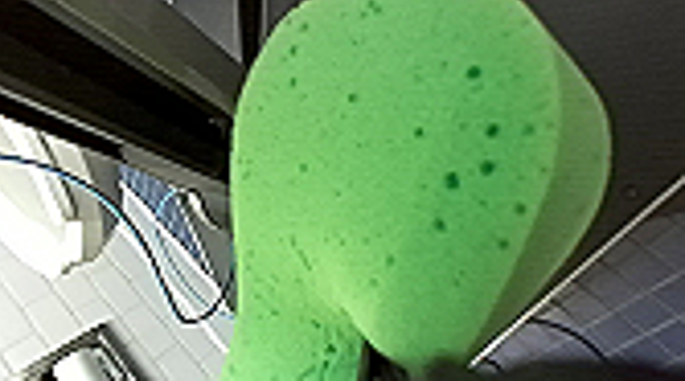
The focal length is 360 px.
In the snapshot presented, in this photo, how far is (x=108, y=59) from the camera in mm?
185

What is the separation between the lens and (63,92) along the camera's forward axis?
15.7cm

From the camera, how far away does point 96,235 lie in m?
0.59

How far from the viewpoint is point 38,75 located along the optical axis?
149 millimetres

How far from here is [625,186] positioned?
270mm

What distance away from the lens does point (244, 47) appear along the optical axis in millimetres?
437

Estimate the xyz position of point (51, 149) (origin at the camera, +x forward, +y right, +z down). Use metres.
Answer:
(0.540, -0.454, -0.064)

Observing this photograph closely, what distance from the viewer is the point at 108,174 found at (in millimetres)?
584

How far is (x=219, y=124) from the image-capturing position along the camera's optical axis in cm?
25.3

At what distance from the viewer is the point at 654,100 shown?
25.0 centimetres
